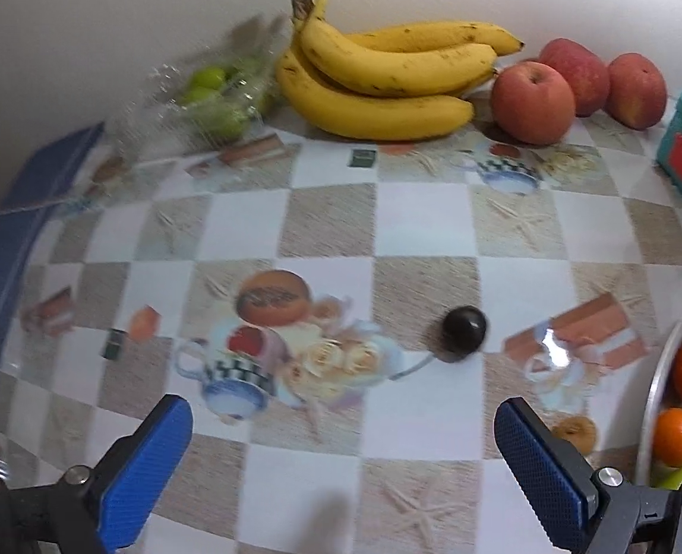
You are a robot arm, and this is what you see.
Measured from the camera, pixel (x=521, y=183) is 9.6 in away.
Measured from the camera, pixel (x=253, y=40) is 13.5 in away.
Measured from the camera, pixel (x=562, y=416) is 6.6 in away.
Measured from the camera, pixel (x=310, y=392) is 8.0 in away.
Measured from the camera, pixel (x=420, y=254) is 9.1 in away.
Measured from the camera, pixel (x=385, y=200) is 10.0 in away.
